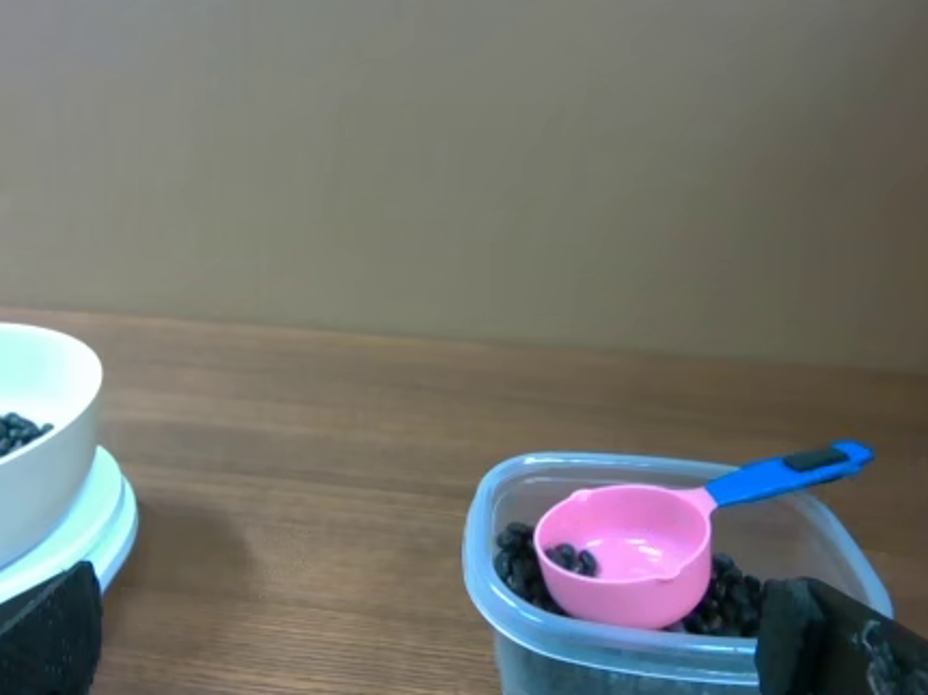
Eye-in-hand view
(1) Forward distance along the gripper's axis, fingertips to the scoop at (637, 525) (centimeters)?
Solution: Approx. 18.9cm.
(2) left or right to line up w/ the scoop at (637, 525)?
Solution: Right.
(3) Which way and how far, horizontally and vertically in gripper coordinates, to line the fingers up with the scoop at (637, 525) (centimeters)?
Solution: Right 8.9cm / down 13.5cm.
